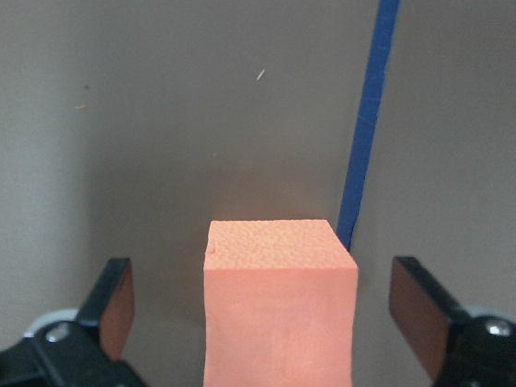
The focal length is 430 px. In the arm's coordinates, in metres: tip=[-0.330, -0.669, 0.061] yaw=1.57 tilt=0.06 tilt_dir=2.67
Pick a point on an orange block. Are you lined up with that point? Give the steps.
Orange block: pixel (280, 277)
Going straight down, the gripper lands at: (259, 265)
Gap right in the image ≈ 0.007 m
Gap up in the image ≈ -0.003 m
Image right, in the arm's axes = (cos(yaw), sin(yaw)) = (cos(1.57), sin(1.57)) = (0.001, 1.000)
Image up, in the arm's axes = (-sin(yaw), cos(yaw)) = (-1.000, 0.001)
Move = gap right × image right + gap up × image up = 0.007 × (0.001, 1.000) + (-0.003) × (-1.000, 0.001) = (0.003, 0.007) m
New position = tip + move = (-0.330, -0.669) + (0.003, 0.007) = (-0.327, -0.662) m
Length of the move = √(0.003² + 0.007²) = 0.008 m
Lined up (within 0.02 m)? 0.008 < 0.02, so yes
